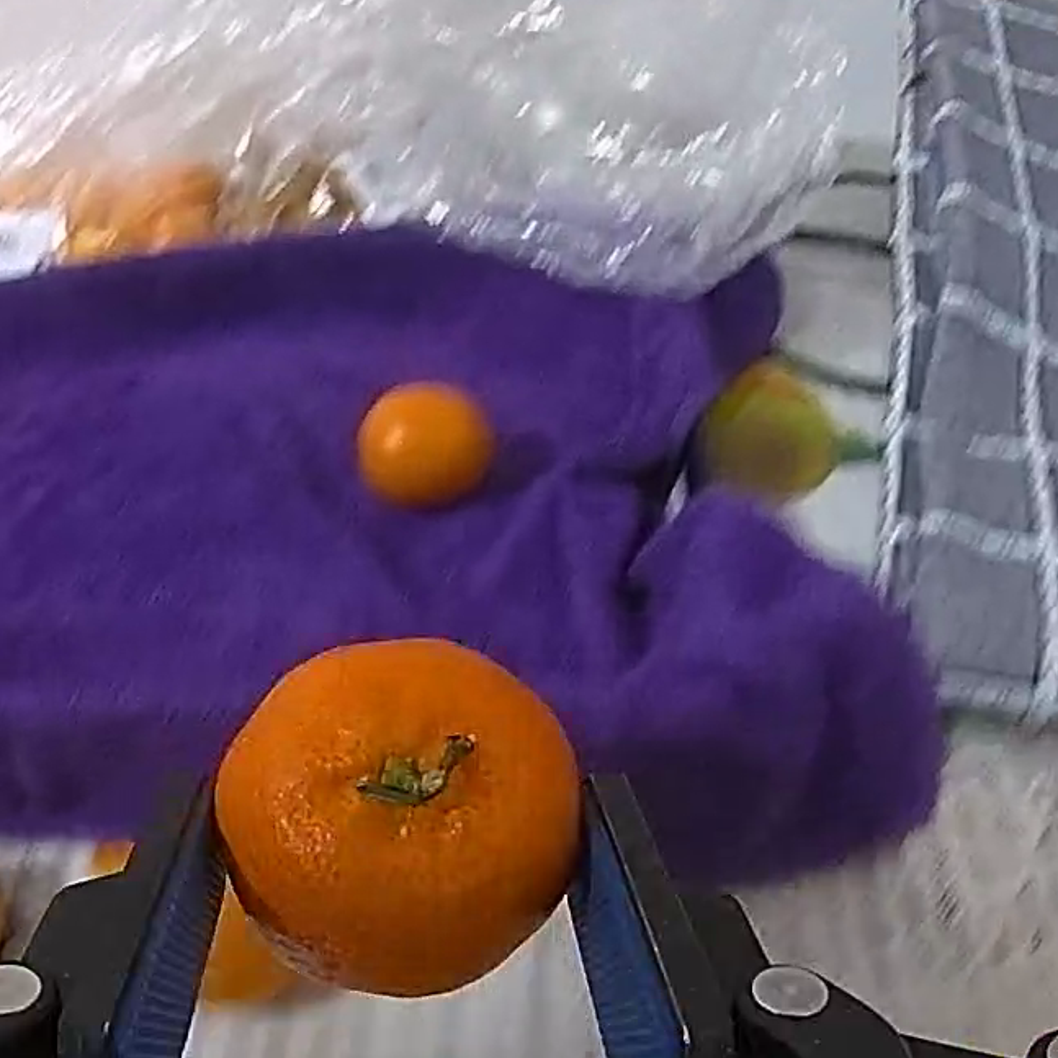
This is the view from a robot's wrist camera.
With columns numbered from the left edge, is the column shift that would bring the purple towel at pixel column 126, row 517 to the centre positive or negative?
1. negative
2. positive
2. positive
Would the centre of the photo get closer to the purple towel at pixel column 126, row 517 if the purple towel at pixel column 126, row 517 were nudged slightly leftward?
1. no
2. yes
1. no
